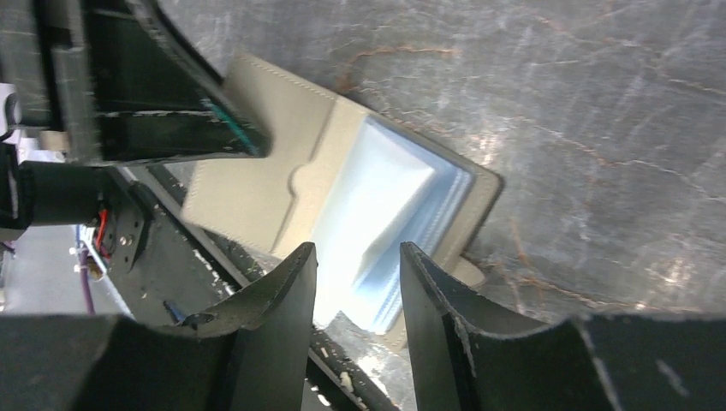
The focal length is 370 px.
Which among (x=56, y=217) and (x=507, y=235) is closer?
(x=507, y=235)

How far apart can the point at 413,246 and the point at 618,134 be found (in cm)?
9.0

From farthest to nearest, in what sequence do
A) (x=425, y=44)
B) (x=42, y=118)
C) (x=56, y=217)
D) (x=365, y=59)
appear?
(x=56, y=217), (x=365, y=59), (x=425, y=44), (x=42, y=118)

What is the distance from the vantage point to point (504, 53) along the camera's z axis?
0.539 ft

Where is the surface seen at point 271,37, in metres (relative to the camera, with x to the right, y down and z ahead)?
(-0.061, -0.115, 0.249)

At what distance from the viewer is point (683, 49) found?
0.427 ft

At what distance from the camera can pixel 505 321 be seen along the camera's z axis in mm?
70

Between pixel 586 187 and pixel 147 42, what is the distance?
0.192m

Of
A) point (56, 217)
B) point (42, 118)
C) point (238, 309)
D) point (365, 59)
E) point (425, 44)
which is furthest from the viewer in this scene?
point (56, 217)

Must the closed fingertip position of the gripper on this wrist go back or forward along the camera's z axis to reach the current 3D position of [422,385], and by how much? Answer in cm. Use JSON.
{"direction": "back", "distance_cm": 5.6}

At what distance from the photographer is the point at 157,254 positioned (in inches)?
13.09

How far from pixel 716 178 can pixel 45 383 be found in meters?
0.178

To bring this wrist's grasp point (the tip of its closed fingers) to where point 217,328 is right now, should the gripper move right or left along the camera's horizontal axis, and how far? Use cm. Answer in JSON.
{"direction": "left", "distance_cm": 2.4}

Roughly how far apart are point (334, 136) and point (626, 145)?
0.135 m

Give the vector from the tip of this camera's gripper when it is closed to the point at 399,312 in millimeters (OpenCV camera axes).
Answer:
(21, 38, 43)

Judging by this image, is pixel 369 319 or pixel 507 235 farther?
pixel 369 319

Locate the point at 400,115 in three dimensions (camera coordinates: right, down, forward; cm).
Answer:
(2.1, -4.8, 19.5)

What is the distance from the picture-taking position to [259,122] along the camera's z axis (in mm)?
206

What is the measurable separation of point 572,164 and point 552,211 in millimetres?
20

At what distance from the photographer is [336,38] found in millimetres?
218

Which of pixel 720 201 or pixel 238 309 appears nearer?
pixel 238 309

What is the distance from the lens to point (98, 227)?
1.239 ft

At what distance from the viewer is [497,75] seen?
166mm

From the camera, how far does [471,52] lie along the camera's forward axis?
0.173 m

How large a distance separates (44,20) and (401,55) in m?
0.151

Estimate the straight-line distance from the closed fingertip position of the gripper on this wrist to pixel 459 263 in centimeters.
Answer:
5.7

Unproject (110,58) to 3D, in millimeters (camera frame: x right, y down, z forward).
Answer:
(-104, -62, 152)
